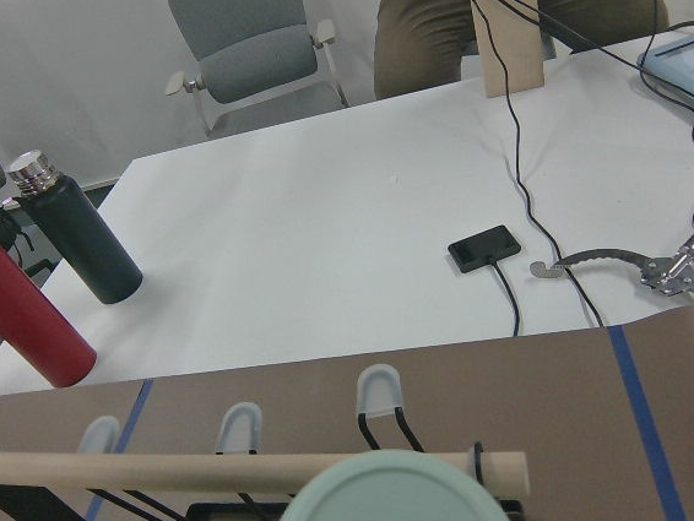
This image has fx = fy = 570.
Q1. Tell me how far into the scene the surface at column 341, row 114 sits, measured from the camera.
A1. approximately 107.4 centimetres

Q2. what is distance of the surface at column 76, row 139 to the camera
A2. approximately 259.6 centimetres

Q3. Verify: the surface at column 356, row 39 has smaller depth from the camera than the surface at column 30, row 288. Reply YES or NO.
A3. NO

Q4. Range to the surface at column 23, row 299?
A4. approximately 64.4 centimetres

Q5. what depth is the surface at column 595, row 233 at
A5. approximately 64.8 centimetres

